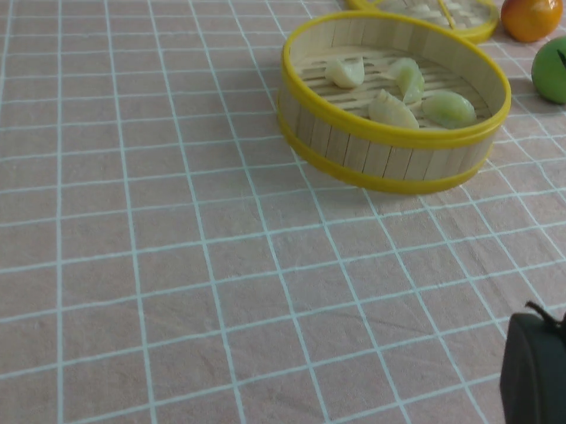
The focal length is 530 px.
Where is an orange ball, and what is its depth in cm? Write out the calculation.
Location: (531, 18)
Edge pixels: (502, 21), (560, 21)
Size in pixels = 560 - 502 = 58 px
Physical size ≈ 7.9 cm
Distance = focal length × physical size / size in pixels = 530 × 7.9 / 58 = 72.2 cm
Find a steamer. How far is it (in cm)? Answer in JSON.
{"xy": [388, 138], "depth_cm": 44.5}
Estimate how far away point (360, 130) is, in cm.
44.5
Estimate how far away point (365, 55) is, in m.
0.596
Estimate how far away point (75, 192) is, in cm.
41.7
